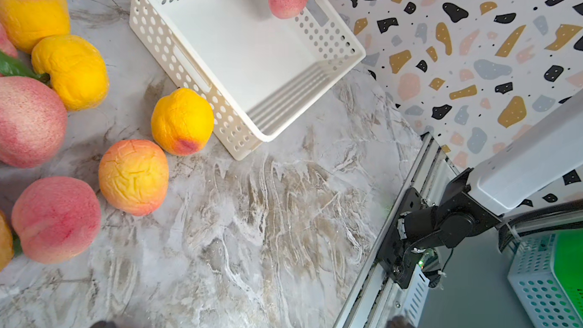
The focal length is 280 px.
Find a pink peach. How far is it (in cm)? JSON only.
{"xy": [56, 208], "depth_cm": 22.0}
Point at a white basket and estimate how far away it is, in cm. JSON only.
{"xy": [261, 64], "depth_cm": 50.0}
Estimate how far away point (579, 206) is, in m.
0.658
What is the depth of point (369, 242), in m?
0.480
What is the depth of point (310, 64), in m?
0.572
